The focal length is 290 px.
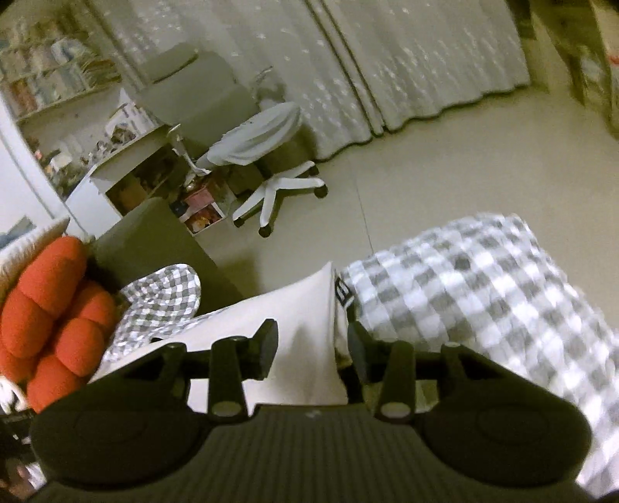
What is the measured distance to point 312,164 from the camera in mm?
1489

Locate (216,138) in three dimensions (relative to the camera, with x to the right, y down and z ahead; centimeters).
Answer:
(-45.7, -57.8, 127.2)

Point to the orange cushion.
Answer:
[54, 310]

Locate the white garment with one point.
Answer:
(294,329)

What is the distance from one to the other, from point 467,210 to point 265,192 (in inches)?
35.55

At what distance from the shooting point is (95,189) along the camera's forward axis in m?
0.846

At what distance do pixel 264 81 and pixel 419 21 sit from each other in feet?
2.978

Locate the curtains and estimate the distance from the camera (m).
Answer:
[387, 58], 1.201 m

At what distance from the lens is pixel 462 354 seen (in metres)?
0.076

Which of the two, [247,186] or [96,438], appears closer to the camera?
[96,438]

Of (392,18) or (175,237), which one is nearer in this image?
(175,237)

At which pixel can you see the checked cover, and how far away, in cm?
(484, 290), 18.4 cm

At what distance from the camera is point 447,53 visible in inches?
44.26

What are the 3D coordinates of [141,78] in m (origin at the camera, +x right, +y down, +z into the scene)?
(-1.029, -1.086, 1.276)

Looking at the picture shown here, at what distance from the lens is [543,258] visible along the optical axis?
0.192 metres

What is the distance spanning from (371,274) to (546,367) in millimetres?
168

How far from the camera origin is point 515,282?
0.175m

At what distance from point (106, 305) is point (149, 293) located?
0.334 feet

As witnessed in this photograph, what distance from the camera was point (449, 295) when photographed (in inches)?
7.72

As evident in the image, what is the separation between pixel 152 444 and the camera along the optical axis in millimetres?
39

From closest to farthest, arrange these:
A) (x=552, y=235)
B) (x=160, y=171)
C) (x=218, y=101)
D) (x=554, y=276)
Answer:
1. (x=554, y=276)
2. (x=552, y=235)
3. (x=218, y=101)
4. (x=160, y=171)
